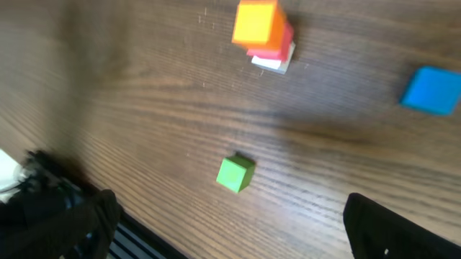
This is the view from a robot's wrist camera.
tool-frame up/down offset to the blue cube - 2.5 cm up
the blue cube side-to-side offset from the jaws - 13.0 cm to the right
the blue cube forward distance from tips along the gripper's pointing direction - 7.7 cm
